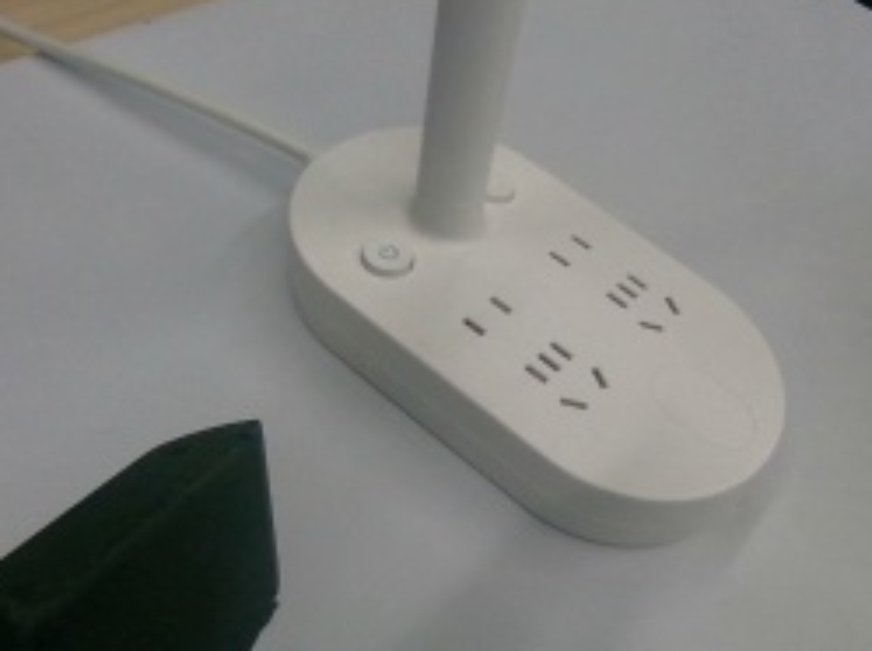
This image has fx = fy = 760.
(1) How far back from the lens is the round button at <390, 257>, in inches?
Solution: Estimated at 9 inches.
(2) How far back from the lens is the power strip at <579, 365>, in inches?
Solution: Estimated at 9 inches.
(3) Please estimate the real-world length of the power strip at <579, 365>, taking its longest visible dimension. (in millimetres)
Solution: Roughly 173 millimetres at its longest.
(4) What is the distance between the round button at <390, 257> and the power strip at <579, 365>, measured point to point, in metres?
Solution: roughly 0.07 metres
